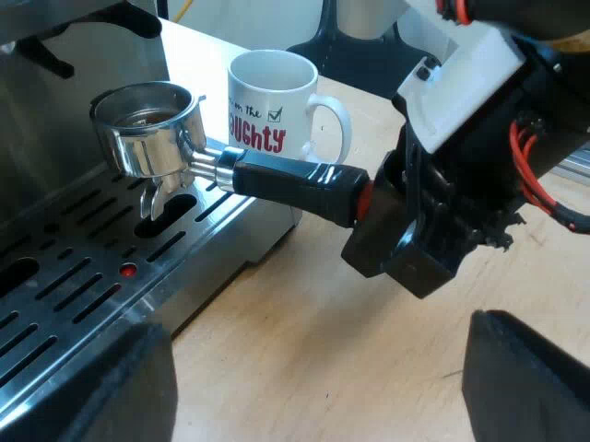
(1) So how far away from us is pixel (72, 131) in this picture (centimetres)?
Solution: 39.4 cm
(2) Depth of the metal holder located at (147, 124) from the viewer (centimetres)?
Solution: 32.1 cm
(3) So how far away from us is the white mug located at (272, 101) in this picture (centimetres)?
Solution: 47.7 cm
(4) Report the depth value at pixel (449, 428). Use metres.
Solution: 0.358 m
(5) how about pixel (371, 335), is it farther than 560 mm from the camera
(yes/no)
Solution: no
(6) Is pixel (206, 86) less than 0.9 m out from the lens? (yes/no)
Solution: yes
